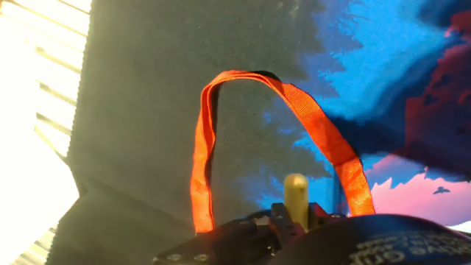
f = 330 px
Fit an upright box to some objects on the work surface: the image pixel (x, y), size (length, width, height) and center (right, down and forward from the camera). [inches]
- orange ribbon strap: [347, 165]; [8.3, 7.1, 0.7]; [0.9, 0.9, 14.1] in

